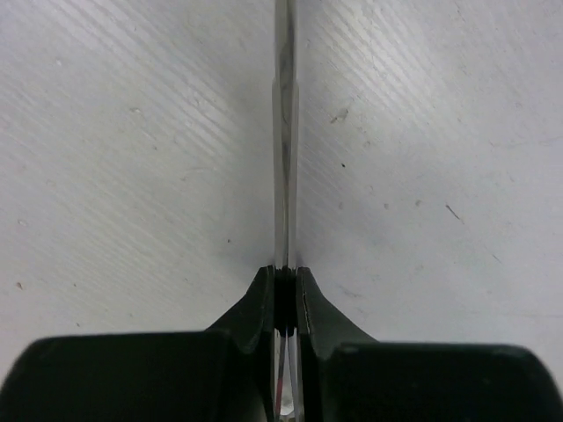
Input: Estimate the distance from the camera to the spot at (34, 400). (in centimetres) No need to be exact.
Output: Approx. 3 centimetres
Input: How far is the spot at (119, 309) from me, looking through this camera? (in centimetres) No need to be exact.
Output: Approx. 16 centimetres
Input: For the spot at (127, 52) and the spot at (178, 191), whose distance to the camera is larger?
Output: The spot at (178, 191)
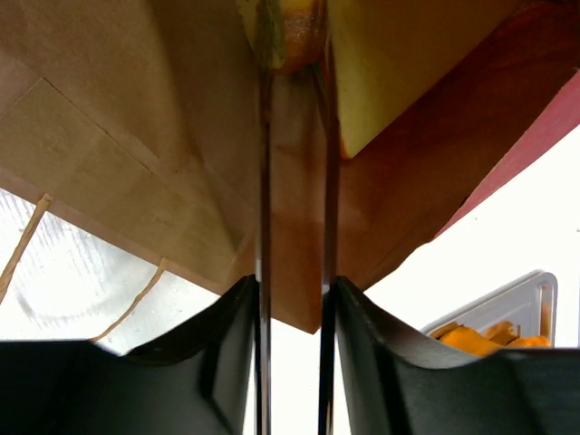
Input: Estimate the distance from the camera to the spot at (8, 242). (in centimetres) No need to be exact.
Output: Approx. 21 centimetres
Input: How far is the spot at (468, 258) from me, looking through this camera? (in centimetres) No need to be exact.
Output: Approx. 40 centimetres
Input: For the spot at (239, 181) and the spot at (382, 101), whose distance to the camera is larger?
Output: The spot at (239, 181)
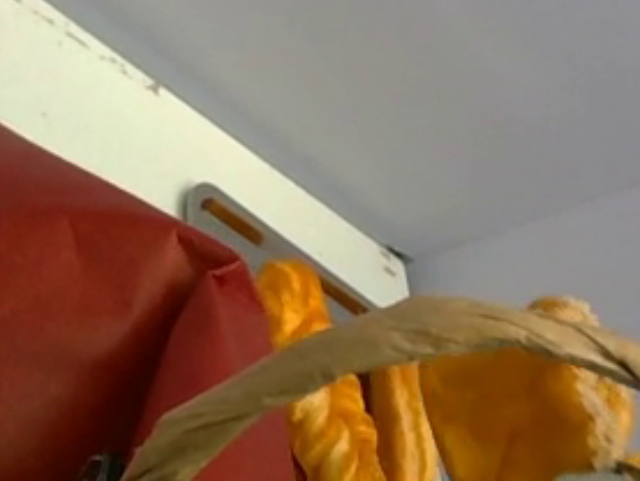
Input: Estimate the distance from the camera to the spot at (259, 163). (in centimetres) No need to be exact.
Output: Approx. 82 centimetres
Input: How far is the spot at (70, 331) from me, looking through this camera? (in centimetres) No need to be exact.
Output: Approx. 20 centimetres
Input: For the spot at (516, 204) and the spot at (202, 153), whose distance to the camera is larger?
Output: The spot at (516, 204)
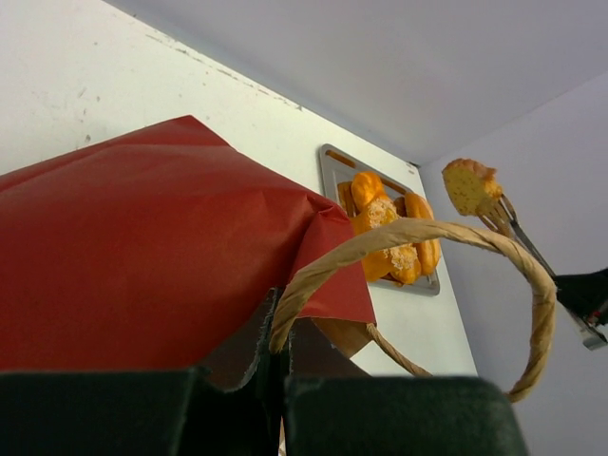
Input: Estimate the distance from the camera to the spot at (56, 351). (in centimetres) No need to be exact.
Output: Approx. 14 centimetres
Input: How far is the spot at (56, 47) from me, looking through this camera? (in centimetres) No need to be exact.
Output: Approx. 39 centimetres
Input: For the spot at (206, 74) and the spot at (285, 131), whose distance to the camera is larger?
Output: The spot at (285, 131)
